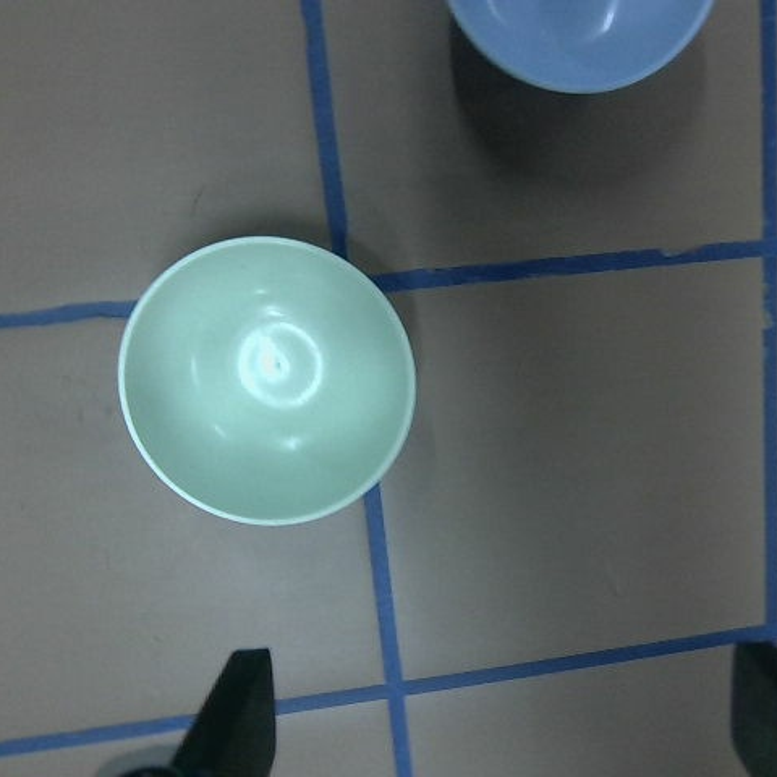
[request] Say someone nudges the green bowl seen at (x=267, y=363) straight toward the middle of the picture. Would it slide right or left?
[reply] right
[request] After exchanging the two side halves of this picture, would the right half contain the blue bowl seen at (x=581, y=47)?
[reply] no
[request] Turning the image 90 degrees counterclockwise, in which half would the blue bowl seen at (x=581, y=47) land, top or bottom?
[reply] top
